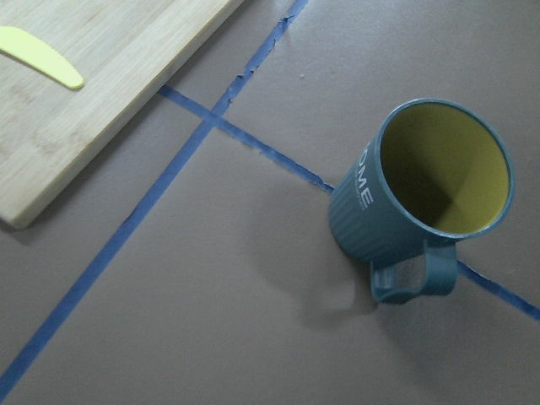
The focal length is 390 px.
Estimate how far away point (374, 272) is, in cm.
27.3
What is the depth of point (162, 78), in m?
0.30
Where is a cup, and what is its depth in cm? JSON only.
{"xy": [428, 186], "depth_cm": 28.3}
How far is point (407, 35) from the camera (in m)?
0.38
